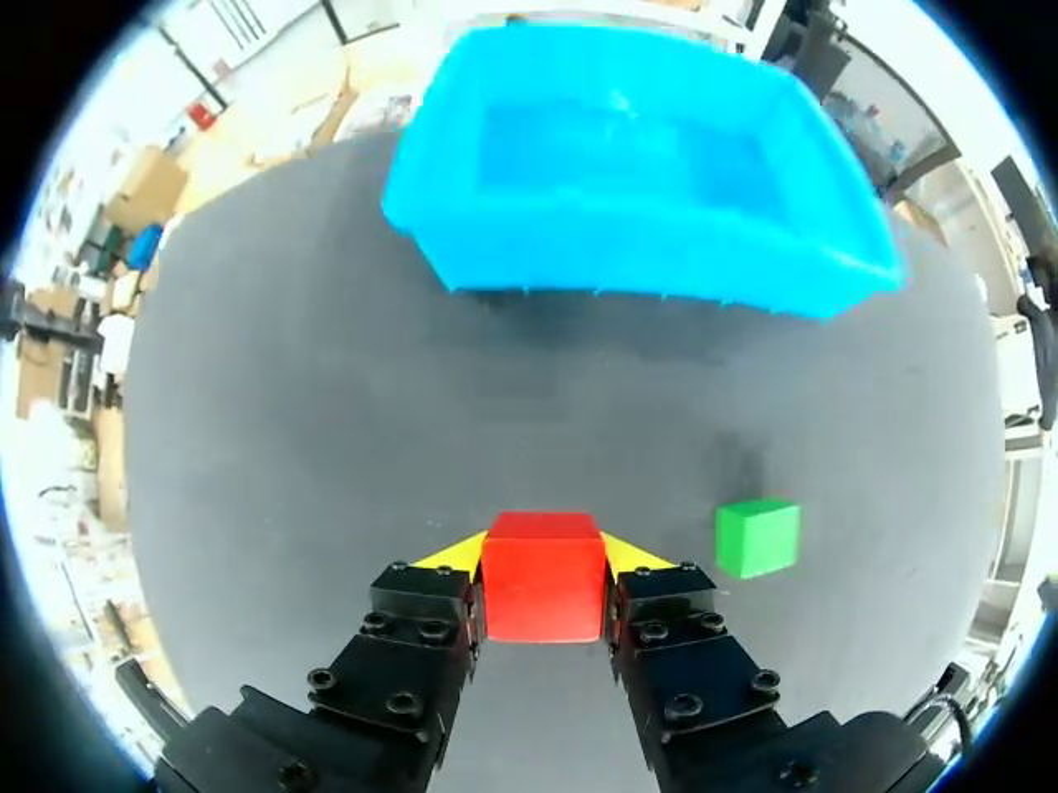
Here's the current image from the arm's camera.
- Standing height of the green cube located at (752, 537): 29 millimetres.
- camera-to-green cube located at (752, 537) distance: 123 millimetres.
